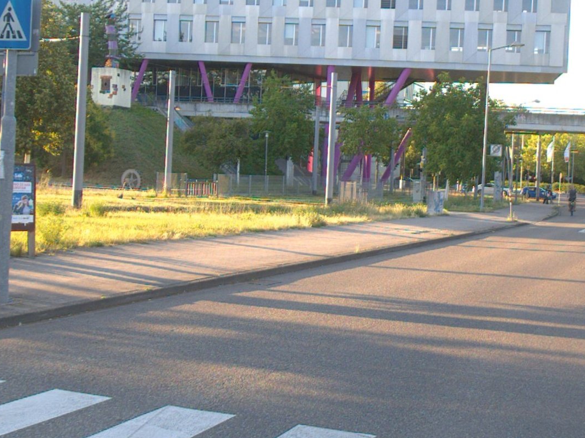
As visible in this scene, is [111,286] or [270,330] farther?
[111,286]

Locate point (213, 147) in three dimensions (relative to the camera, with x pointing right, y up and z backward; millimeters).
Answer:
(-5389, 4657, -60281)

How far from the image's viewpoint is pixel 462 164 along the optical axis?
5356cm

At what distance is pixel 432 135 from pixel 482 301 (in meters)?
46.2

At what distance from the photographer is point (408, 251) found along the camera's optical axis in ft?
65.9

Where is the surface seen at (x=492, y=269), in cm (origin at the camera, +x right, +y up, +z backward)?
(363, -87, -1604)

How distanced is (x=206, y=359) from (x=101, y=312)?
2.83 meters

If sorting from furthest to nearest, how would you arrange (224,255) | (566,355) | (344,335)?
(224,255)
(344,335)
(566,355)

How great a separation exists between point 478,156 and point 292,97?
64.5 feet

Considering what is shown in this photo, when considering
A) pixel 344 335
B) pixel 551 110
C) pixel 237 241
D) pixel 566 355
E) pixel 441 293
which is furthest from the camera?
pixel 551 110

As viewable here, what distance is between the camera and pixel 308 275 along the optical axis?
14.4 m

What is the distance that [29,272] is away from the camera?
39.2 ft

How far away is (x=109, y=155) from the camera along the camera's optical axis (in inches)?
2417

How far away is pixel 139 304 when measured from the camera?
1049 centimetres

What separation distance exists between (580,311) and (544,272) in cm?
495

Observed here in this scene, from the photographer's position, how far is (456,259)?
1798 centimetres

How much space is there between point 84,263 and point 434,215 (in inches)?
917

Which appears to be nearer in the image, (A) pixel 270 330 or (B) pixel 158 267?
(A) pixel 270 330

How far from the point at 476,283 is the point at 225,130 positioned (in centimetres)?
4772

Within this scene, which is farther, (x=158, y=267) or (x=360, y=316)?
(x=158, y=267)

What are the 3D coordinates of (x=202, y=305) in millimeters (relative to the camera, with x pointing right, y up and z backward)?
(-1064, -984, -10648)

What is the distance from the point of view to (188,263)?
14074 mm

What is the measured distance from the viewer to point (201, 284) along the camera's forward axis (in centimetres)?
1270
